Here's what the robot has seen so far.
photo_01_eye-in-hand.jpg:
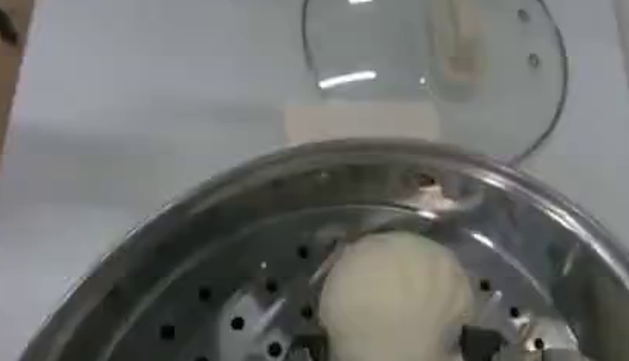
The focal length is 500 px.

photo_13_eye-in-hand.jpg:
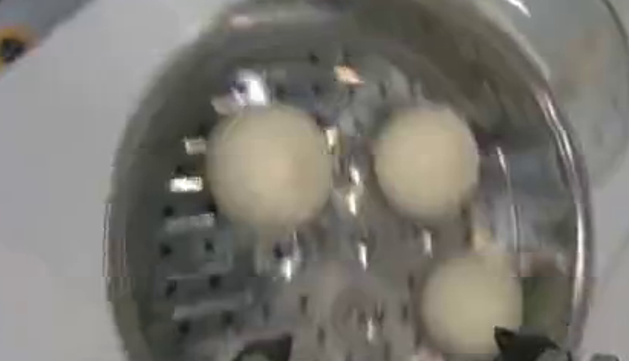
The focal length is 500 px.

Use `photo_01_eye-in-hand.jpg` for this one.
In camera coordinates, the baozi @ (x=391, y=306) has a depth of 0.194 metres.
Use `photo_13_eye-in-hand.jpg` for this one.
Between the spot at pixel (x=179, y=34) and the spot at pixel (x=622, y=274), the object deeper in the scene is the spot at pixel (x=622, y=274).
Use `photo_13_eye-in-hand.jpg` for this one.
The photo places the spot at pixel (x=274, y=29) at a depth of 0.330 metres.
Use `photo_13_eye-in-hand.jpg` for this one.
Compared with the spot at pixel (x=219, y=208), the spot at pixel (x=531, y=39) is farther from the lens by 0.296 metres.
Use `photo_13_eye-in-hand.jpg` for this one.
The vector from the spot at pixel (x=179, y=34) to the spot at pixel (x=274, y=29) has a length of 0.184 metres.
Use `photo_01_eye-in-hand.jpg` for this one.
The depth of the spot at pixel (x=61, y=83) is 0.466 metres.
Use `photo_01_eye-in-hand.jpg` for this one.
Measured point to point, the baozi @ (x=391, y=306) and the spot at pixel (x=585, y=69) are 0.471 metres apart.
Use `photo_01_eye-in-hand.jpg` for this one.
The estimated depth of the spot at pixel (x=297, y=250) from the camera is 0.272 metres.
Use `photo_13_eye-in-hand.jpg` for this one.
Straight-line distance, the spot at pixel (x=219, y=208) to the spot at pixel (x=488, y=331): 0.194 metres.
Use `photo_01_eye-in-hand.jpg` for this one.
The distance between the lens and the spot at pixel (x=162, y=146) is 0.451 metres.
